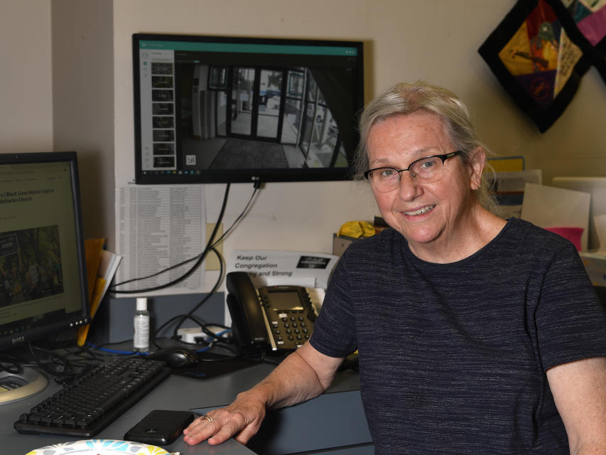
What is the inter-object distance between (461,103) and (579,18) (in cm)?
146

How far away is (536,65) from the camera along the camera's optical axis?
2.46 m

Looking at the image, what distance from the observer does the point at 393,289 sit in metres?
1.43

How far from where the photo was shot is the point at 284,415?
152 centimetres

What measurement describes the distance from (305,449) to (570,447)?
23.2 inches

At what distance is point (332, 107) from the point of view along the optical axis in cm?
210

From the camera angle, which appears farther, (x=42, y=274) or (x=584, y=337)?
(x=42, y=274)

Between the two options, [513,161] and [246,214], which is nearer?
[246,214]

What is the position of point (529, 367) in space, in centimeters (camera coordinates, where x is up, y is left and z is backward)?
(-26, -41, -127)

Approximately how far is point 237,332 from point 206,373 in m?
0.19

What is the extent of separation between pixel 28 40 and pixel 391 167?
56.2 inches

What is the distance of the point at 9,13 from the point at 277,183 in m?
1.00

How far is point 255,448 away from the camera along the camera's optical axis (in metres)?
1.52

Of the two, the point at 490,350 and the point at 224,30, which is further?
the point at 224,30

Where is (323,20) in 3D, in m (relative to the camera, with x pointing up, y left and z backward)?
(0.62, -0.06, -2.11)

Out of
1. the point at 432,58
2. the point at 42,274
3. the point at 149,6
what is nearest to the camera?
the point at 42,274

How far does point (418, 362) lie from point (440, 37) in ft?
4.23

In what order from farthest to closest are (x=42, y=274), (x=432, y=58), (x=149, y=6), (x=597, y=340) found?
1. (x=432, y=58)
2. (x=149, y=6)
3. (x=42, y=274)
4. (x=597, y=340)

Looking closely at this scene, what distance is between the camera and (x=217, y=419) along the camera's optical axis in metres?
1.30

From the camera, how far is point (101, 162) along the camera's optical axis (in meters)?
2.00

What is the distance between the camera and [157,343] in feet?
6.37

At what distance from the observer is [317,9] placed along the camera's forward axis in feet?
6.89

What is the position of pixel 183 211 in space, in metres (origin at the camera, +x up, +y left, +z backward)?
(0.05, 0.34, -2.00)
